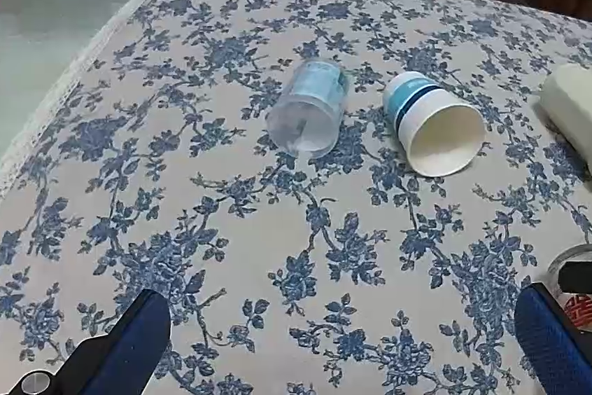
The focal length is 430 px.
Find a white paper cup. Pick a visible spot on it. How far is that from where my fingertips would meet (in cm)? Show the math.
Where the fingertips would meet: at (343, 281), depth ≈ 13.1 cm
White paper cup: at (439, 131), depth ≈ 34.6 cm
Ahead = object depth - fingertip depth = 34.6 - 13.1 = 21.5 cm
Right of the fingertips ≈ 7.9 cm
Down from the fingertips ≈ -6.6 cm
Straight-line distance = √(ahead² + right² + down²) = √(21.5² + 7.9² + (-6.6)²) = 23.8 cm
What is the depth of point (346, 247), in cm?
30.3
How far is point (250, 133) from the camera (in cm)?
38.4
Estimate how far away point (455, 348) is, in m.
0.250
